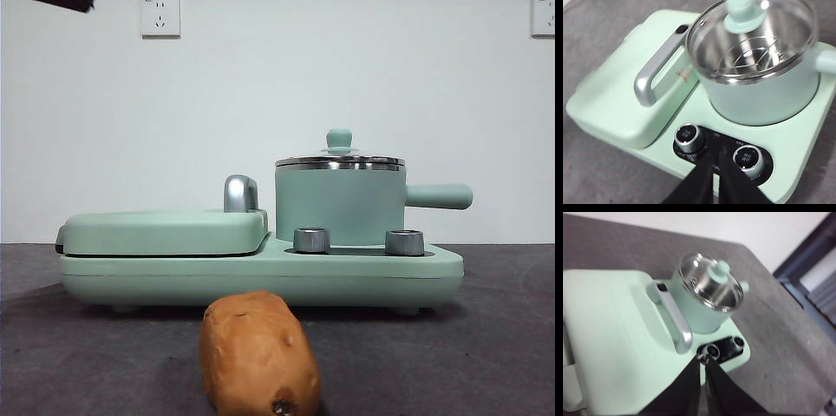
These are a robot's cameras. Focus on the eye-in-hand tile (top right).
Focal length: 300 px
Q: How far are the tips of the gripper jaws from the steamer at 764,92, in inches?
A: The gap is 8.4 in.
